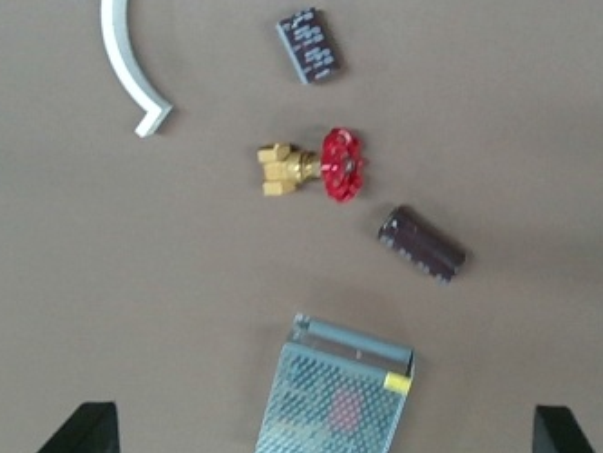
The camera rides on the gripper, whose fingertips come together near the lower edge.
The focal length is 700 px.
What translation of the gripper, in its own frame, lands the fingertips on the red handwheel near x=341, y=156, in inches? 0.4 in left, 1.9 in up, 12.7 in forward
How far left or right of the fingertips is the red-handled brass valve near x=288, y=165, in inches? 1.9 in left
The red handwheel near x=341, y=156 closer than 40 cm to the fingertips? yes
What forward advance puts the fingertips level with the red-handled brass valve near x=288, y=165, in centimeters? 34.3 cm
